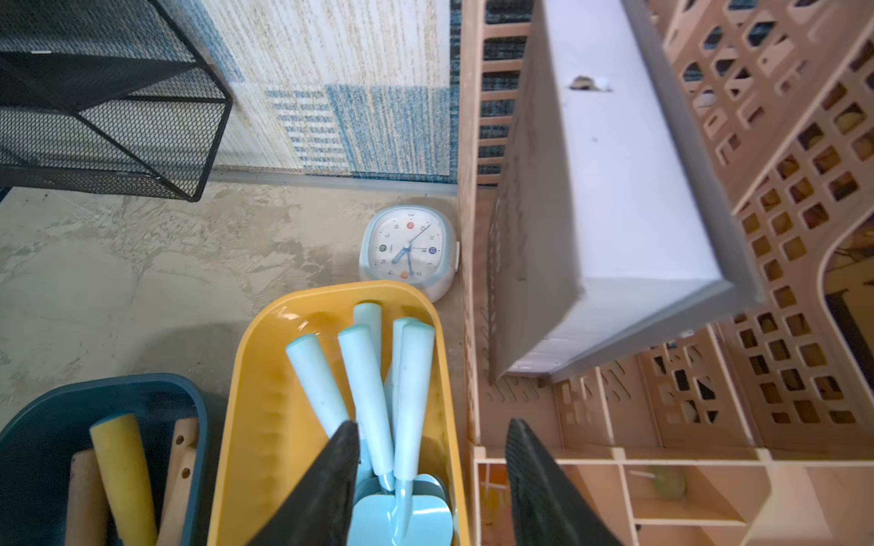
- Say whether the yellow plastic box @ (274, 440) is less than 50 centimeters from the pincer tips. Reply YES or NO.
- YES
- Is the TCP nearer the small round-cornered clock or the pale blue plastic toy shovel @ (402, 518)?
- the pale blue plastic toy shovel
